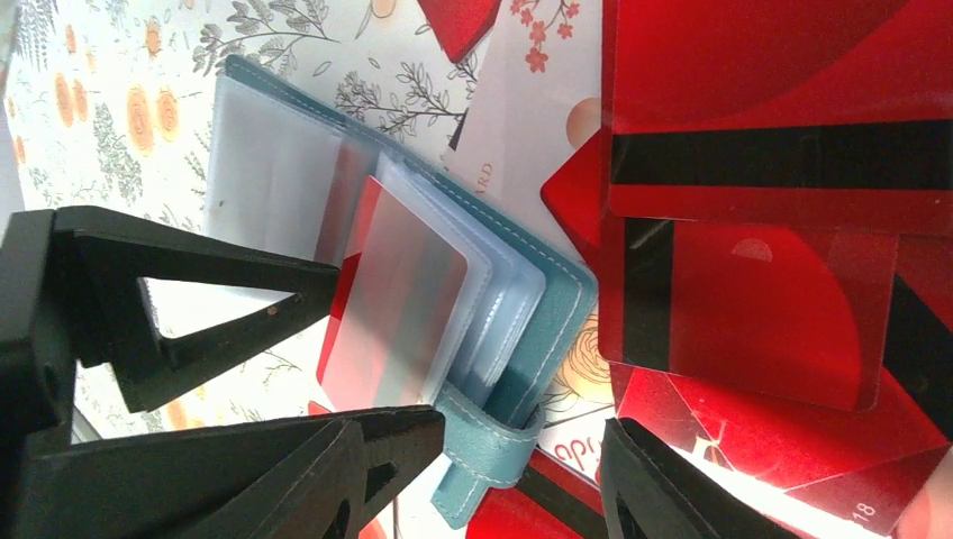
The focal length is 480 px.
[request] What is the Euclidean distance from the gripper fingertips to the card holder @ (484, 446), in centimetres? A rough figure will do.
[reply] 4 cm
